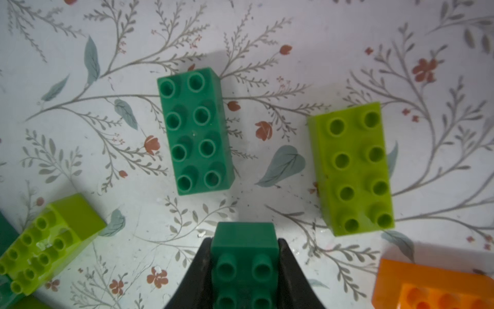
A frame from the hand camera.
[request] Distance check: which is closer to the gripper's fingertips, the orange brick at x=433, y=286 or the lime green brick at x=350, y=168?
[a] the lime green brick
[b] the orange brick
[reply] a
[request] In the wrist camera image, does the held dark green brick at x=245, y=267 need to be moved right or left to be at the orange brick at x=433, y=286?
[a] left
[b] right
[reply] b
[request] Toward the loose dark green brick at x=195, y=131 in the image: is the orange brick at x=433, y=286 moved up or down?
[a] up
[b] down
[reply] a
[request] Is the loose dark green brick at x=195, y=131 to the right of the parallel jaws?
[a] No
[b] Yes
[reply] a
